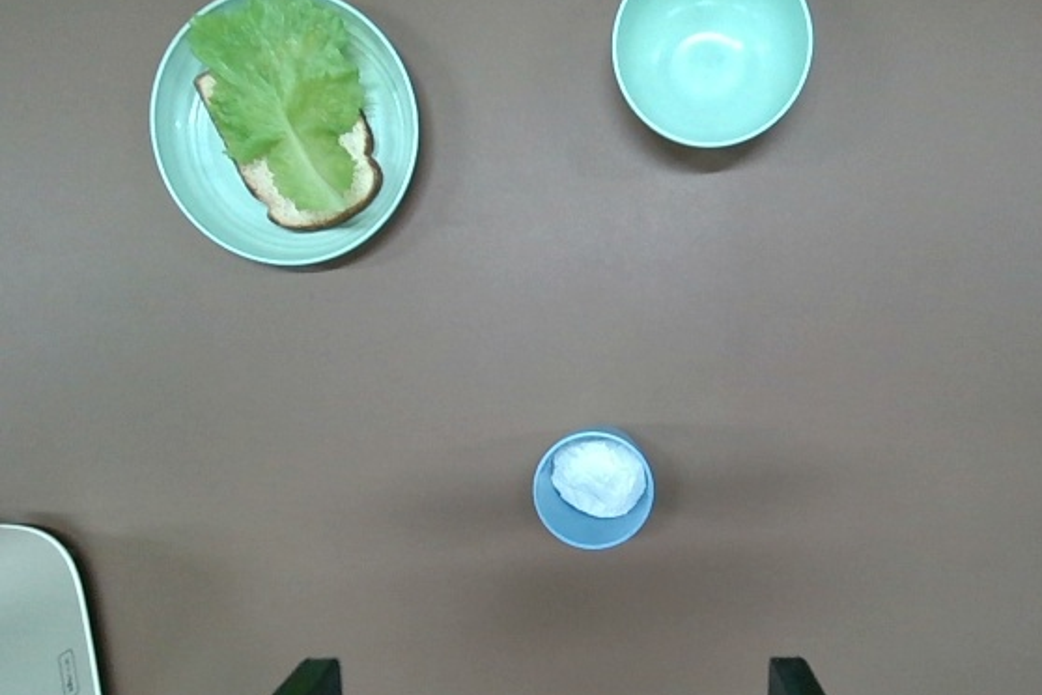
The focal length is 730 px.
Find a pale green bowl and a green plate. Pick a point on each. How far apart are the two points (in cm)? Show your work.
Pale green bowl: pixel (712, 43), depth ≈ 52.8 cm
Green plate: pixel (187, 152), depth ≈ 54.3 cm
Offset across the image ≈ 40.1 cm
Depth offset = 54.3 − 52.8 = 1.5 cm
Total distance = √(offset across the image² + depth offset²) = √(40.1² + 1.5²) = 40.1 cm
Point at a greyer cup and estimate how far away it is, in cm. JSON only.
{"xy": [594, 492], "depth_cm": 55.0}
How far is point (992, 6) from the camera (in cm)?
52.7
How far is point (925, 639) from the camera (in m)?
0.585
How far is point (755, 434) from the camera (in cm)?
56.9
